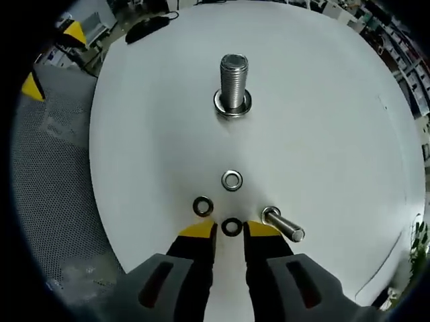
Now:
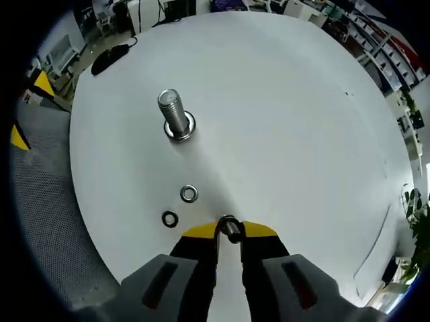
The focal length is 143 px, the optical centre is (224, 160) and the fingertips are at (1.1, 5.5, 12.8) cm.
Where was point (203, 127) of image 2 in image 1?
[256, 110]
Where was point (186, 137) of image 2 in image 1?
[238, 115]
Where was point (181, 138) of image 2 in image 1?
[232, 115]
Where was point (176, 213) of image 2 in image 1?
[212, 201]
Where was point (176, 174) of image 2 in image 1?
[219, 156]
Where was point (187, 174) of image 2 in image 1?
[232, 158]
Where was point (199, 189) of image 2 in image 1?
[244, 178]
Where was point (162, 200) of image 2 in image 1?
[196, 186]
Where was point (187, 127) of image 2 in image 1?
[243, 103]
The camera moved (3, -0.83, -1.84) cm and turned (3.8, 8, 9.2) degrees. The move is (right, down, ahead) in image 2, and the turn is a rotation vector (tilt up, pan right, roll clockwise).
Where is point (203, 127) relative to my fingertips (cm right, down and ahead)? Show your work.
In image 1: (256, 110)
Lens distortion: small
With the camera's turn undone = (256, 110) rotated by (-3.8, -8, -9.2) degrees = (228, 118)
Disparity in x = 228 - 203 = 25 px
Pixels from centre = 228 - 224 = 4 px
Depth = (focal length · move right - pixels from centre · move ahead) / disparity = (143 · 3 - 4 · (-1.84)) / 25 = (429 - (-7.36)) / 25 = 436.36 / 25 = 17.5 cm
Right of the camera ≈ -2.6 cm
Down from the camera ≈ -4.2 cm
From the fingertips = (right, down, depth) - fingertips = (-2.6, -4.2, 17.5) - (1.1, 5.5, 12.8) = (-3.7, -9.7, 4.7) cm
Between the fingers? no
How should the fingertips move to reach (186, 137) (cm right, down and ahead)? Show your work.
In image 1: (238, 115)
Lens distortion: small
With the camera's turn undone = (238, 115) rotated by (-3.8, -8, -9.2) degrees = (212, 125)
Disparity in x = 212 - 186 = 26 px
Pixels from centre = 212 - 224 = -12 px
Depth = (focal length · move right - pixels from centre · move ahead) / disparity = (143 · 3 - (-12) · (-1.84)) / 26 = (429 - 22.08) / 26 = 406.92 / 26 = 15.7 cm
Right of the camera ≈ -4.3 cm
Down from the camera ≈ -2.7 cm
From the fingertips = (right, down, depth) - fingertips = (-4.3, -2.7, 15.7) - (1.1, 5.5, 12.8) = (-5.4, -8.2, 2.9) cm
Between the fingers? no
